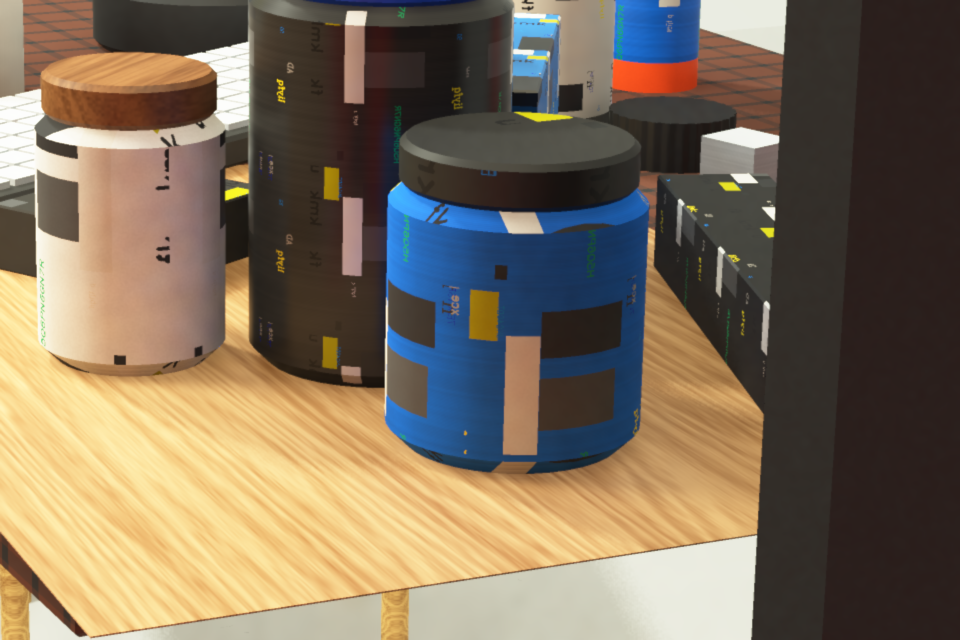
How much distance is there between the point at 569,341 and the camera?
86.6cm

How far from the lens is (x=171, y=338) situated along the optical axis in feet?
3.15

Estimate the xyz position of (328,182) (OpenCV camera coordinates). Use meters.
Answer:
(-0.050, -0.045, 0.936)

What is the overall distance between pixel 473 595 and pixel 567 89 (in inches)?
80.51

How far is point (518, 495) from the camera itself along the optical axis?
2.832 ft

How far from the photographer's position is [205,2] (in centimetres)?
145.2

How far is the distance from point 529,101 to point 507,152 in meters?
0.15

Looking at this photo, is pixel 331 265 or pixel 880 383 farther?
pixel 331 265

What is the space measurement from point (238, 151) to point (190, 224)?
0.30 m

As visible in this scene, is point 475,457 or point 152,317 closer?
point 475,457

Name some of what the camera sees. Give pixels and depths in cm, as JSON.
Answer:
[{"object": "cap", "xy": [671, 129], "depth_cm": 125.7}]

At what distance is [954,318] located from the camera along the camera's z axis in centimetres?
47.4

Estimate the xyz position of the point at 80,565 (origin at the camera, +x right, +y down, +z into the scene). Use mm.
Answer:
(-112, 69, 800)

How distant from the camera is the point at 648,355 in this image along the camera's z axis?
1002 millimetres

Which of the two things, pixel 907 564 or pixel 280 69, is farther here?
pixel 280 69

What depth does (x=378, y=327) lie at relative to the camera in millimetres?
947

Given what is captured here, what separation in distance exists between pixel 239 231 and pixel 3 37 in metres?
0.29

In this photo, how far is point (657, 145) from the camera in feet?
4.13
